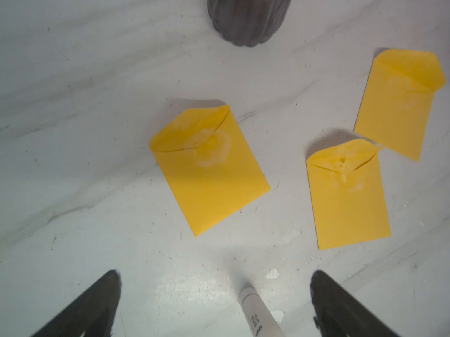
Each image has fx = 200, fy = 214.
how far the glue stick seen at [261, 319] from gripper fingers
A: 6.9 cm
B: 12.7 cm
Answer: B
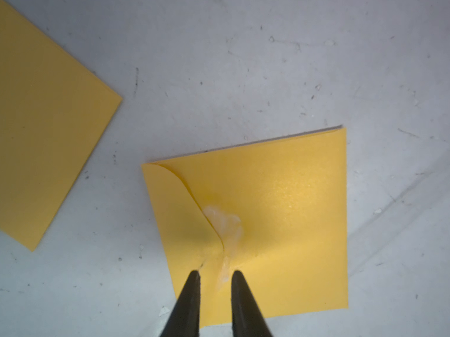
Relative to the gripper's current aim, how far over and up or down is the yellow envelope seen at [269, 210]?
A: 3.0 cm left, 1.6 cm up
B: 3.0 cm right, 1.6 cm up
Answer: B
